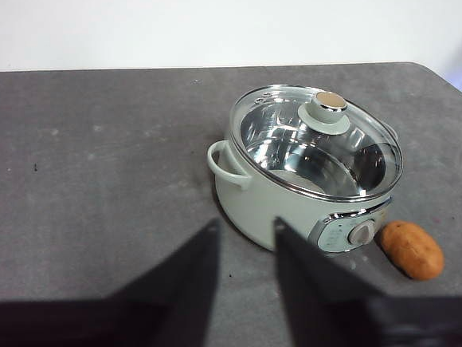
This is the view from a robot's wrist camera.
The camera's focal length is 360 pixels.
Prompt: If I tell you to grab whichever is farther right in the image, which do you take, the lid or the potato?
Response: The potato

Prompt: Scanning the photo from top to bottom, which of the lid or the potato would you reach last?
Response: The potato

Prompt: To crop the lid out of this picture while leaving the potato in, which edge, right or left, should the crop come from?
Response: Left

